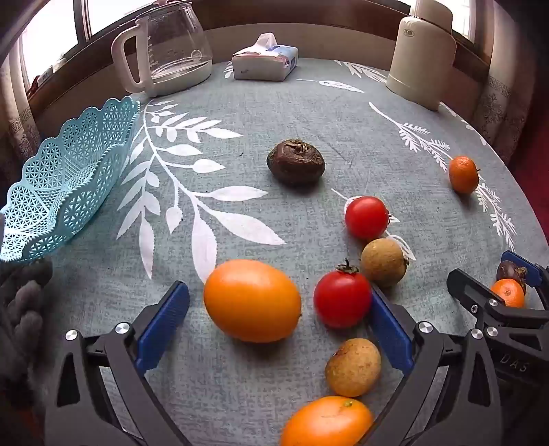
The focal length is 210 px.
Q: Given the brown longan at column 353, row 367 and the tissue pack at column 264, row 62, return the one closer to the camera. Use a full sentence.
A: Between the brown longan at column 353, row 367 and the tissue pack at column 264, row 62, the one closer to the camera is the brown longan.
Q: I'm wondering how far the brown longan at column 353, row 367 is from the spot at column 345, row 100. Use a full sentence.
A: Measured point to point, the spot at column 345, row 100 and the brown longan at column 353, row 367 are 295 mm apart.
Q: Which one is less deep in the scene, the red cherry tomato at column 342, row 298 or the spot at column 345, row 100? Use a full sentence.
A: Between the spot at column 345, row 100 and the red cherry tomato at column 342, row 298, the nearer to the camera turns out to be the red cherry tomato at column 342, row 298.
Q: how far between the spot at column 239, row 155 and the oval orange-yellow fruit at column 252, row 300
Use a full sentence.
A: The distance of the spot at column 239, row 155 from the oval orange-yellow fruit at column 252, row 300 is about 134 mm.
